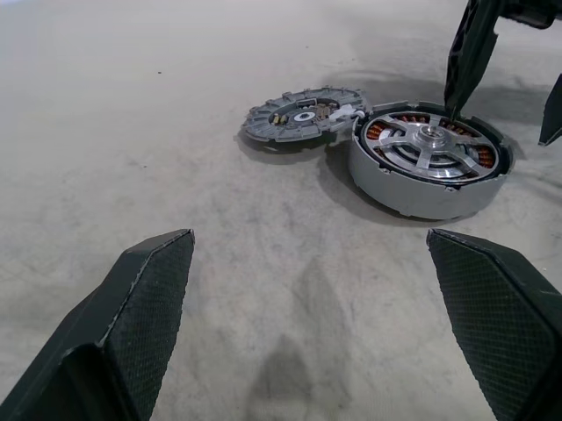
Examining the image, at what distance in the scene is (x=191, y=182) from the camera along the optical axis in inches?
9.23

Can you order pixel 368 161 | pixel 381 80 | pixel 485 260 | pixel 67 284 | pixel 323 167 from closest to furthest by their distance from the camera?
1. pixel 485 260
2. pixel 67 284
3. pixel 368 161
4. pixel 323 167
5. pixel 381 80

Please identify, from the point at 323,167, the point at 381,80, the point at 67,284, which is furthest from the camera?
the point at 381,80

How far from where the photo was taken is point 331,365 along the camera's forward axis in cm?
15.1

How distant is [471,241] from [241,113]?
24.6 cm

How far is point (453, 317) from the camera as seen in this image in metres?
0.090

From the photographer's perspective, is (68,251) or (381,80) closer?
(68,251)

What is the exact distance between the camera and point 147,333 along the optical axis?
0.228ft

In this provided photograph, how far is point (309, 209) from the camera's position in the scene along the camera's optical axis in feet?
0.711

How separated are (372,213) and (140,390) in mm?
174

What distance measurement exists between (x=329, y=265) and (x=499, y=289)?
0.392 ft

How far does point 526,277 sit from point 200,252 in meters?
0.157

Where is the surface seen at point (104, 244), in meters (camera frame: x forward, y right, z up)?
(0.198, -0.105, -0.019)

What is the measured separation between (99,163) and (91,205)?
0.045m

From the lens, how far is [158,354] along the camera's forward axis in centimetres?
7.5

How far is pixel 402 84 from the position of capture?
33.7 cm

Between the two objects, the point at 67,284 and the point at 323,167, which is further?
the point at 323,167

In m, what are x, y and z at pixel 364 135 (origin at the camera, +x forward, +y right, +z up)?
(0.228, 0.053, 0.050)

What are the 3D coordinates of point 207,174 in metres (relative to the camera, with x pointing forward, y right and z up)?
(0.240, -0.053, 0.026)

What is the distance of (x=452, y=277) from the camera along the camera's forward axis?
9.1 centimetres

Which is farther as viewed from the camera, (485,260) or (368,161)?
(368,161)

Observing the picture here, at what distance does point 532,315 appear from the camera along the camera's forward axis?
0.061 m

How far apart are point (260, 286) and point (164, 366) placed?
0.327 ft
